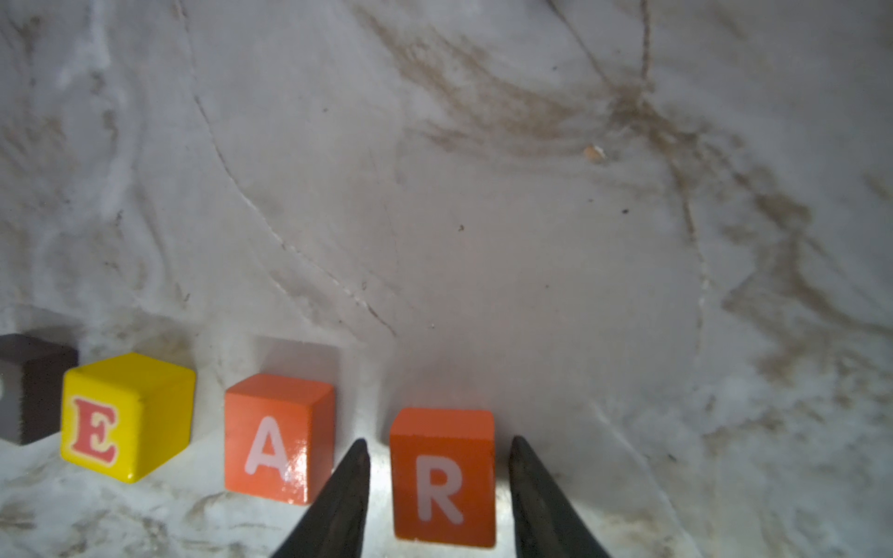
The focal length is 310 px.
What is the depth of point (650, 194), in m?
0.09
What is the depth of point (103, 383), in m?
0.10
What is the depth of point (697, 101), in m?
0.08
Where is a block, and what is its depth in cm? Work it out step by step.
Pixel: (442, 440)
Edges: (392, 478), (494, 477)
Size in the image = √((494 - 392)² + (478 - 477)²) = 102 px
Real size ≈ 2.9 cm
Distance from the camera = focal length · real size / size in the image = 310 · 2.9 / 102 = 8.8 cm
